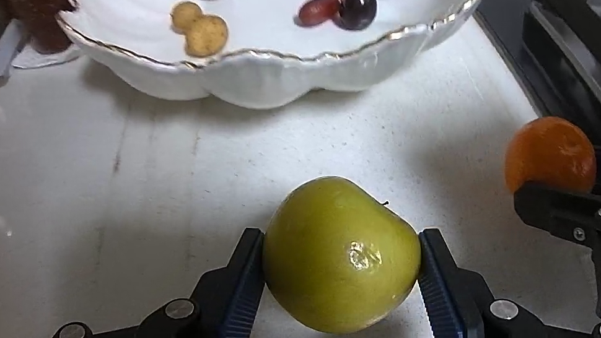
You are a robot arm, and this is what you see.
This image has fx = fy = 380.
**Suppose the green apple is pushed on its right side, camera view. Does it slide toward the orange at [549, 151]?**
no

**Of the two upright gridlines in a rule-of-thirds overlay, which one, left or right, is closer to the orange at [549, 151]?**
right

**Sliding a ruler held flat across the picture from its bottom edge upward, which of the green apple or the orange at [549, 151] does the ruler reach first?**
the green apple

